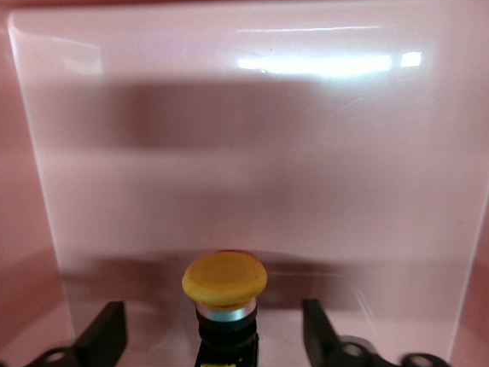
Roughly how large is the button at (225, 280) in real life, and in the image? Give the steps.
Actual size ~ 4.1 cm
Endpoints: (181, 284), (267, 277)
Size in pixels = sqrt((267 - 181)**2 + (284 - 277)**2) = 86 px
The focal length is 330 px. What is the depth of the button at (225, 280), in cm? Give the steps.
Depth = focal length * actual size / size in pixels = 330 * 4.1 / 86 = 15.7 cm
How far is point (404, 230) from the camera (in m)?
0.162
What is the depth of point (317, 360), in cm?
12.6
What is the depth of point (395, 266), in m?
0.168
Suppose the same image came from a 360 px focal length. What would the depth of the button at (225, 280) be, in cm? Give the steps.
Depth = focal length * actual size / size in pixels = 360 * 4.1 / 86 = 17.2 cm
